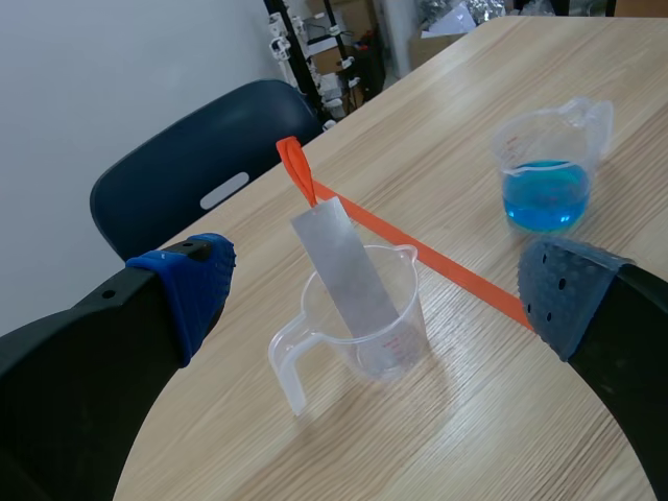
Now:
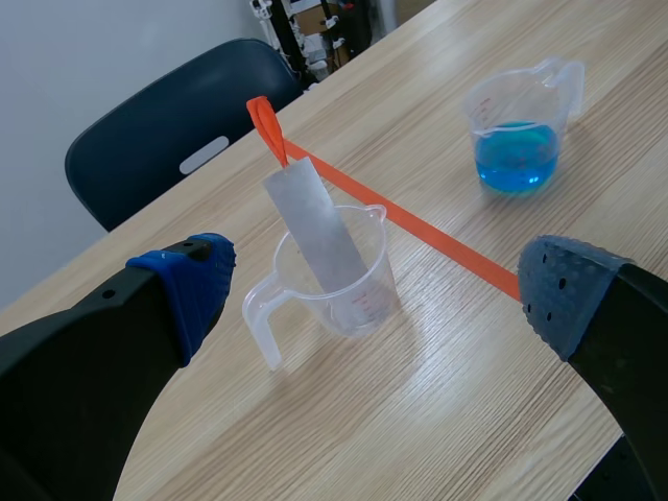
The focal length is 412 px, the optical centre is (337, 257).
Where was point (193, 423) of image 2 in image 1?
[213, 470]
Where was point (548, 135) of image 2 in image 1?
[579, 174]
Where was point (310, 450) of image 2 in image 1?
out of view
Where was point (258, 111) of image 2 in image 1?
[288, 151]
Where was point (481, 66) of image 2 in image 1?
[502, 105]
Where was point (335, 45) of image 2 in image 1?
[351, 84]
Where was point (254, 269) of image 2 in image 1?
[276, 308]
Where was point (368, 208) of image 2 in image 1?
[398, 248]
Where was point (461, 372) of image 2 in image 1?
[498, 421]
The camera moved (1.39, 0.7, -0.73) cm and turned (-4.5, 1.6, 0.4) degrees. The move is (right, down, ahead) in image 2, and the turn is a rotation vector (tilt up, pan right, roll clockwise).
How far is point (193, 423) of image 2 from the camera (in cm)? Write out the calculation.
Match in image 1: (213, 470)
Lens distortion: small
Without the rotation = (213, 470) rotated by (4.5, -1.6, -0.4) degrees = (206, 433)
Parallax in x = 206 - 193 = 13 px
Pixels from centre = 206 - 337 = -131 px
Depth = (focal length * move right - pixels from centre * move ahead) / parallax = (412 * 1.39 - (-131) * (-0.73)) / 13 = (572.68 - 95.63) / 13 = 477.05 / 13 = 36.7 cm
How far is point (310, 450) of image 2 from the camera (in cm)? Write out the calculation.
Match in image 1: out of view, so can't triangulate
Depth ~ 31.4 cm
